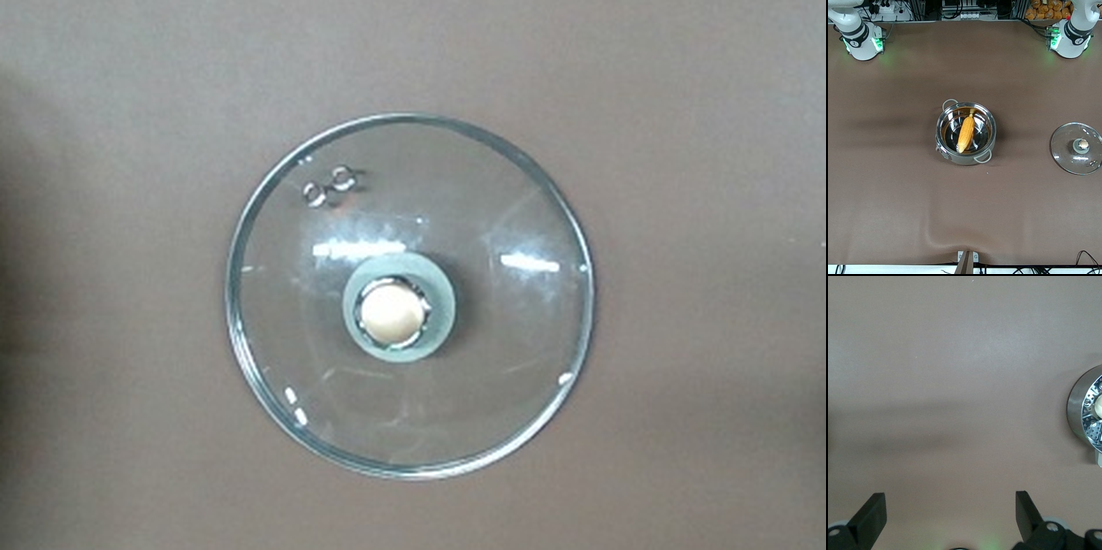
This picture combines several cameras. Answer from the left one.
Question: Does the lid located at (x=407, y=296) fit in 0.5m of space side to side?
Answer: yes

